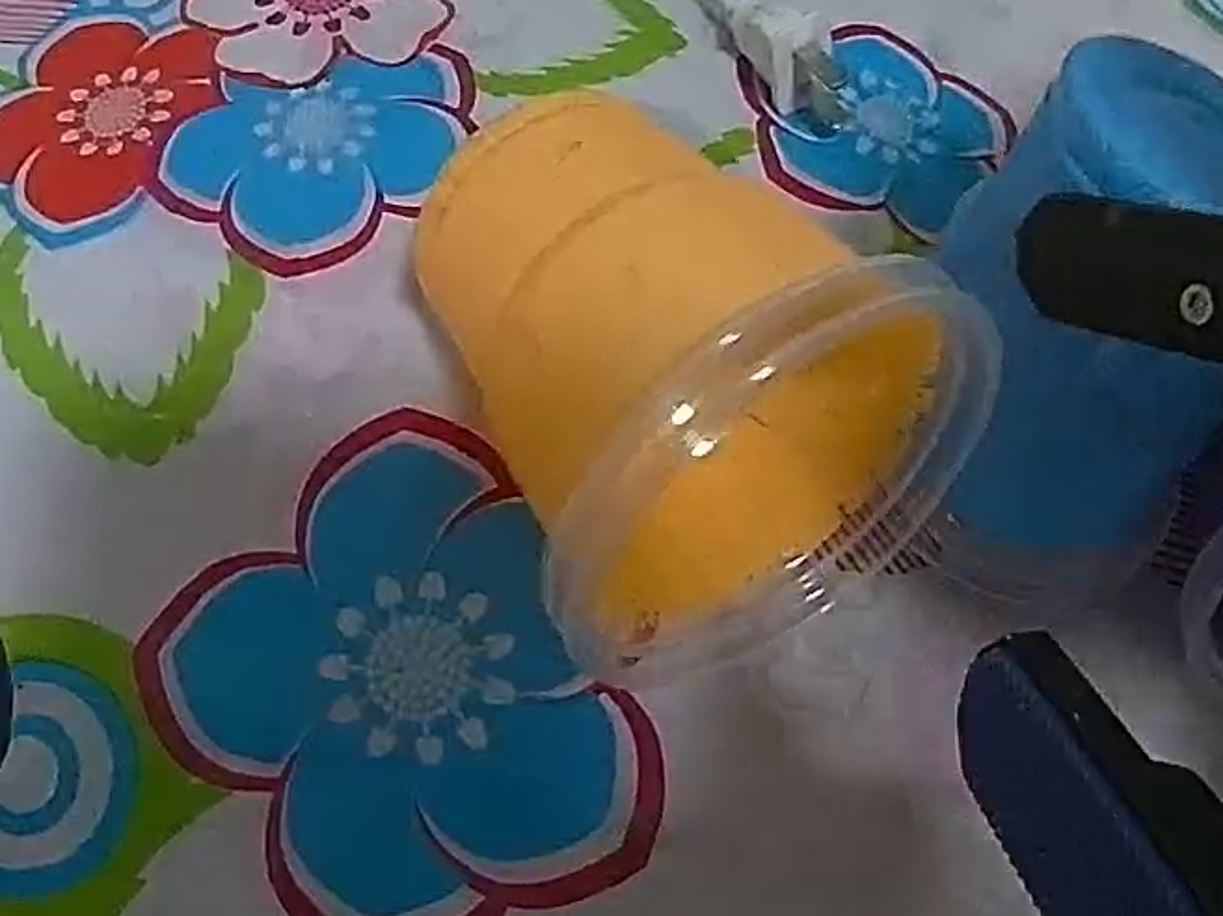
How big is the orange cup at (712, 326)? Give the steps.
True span ≈ 9.7 cm
Edges: (621, 100), (825, 606)
Span in pixels = √((825 - 621)² + (606 - 100)²) = 546 px
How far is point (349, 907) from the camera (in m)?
0.155
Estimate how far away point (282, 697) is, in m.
0.175
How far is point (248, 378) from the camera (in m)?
0.214
